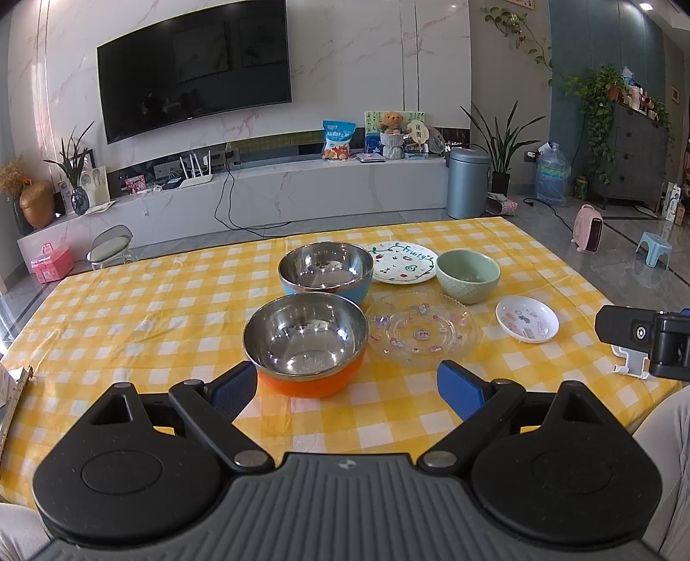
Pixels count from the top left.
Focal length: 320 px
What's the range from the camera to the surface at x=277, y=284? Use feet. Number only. 1.7
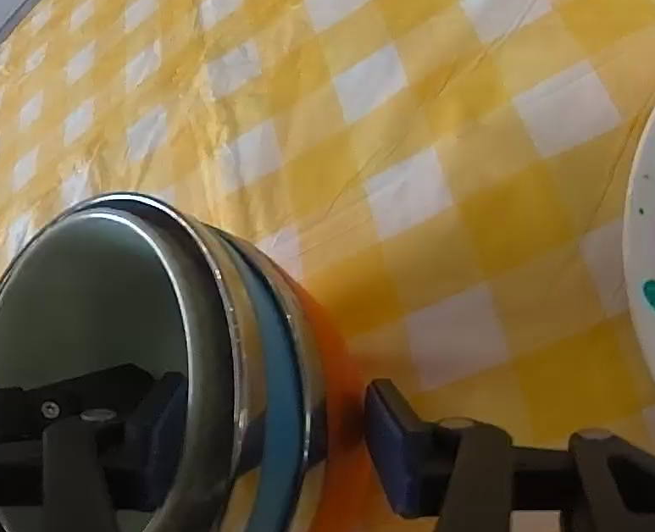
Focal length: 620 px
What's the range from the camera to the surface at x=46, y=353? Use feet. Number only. 0.6
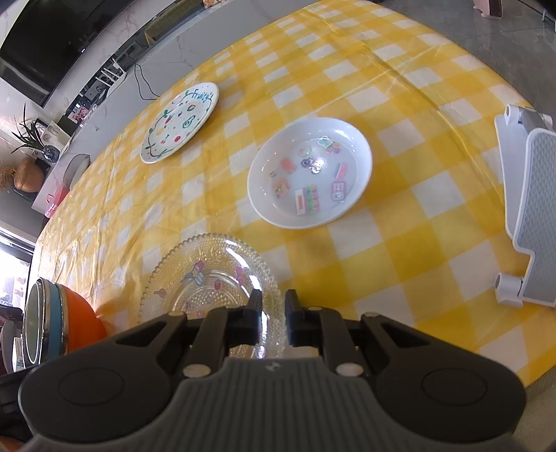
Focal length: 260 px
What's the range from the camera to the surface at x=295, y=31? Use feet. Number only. 1.0
